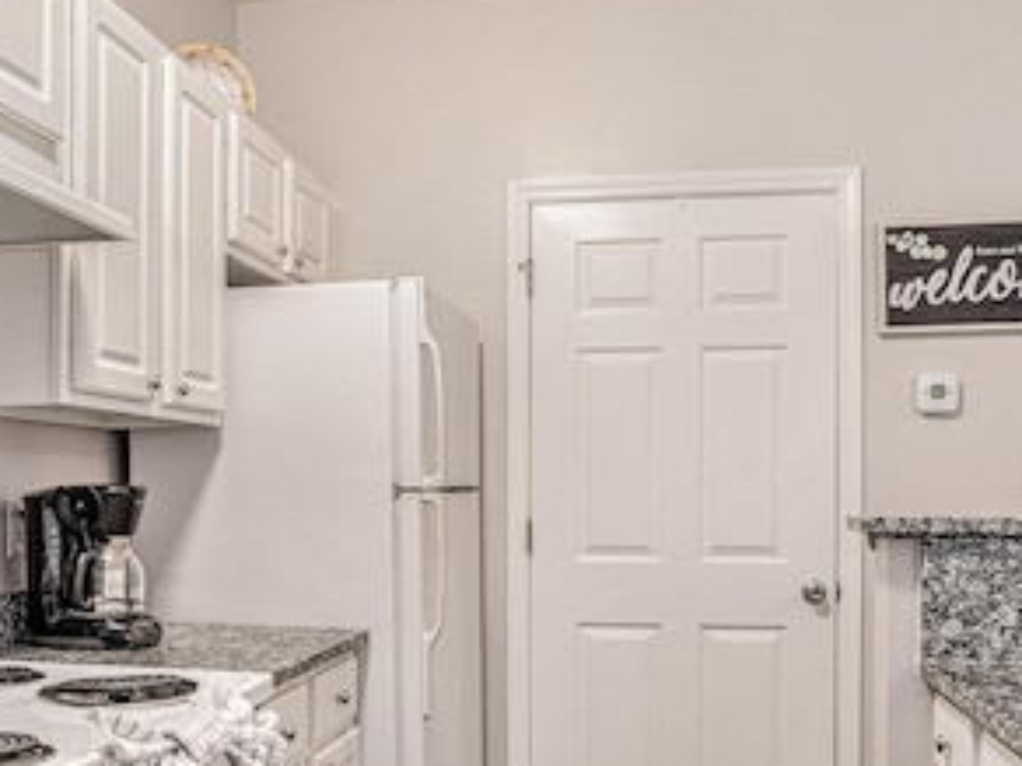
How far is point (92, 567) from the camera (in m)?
2.299
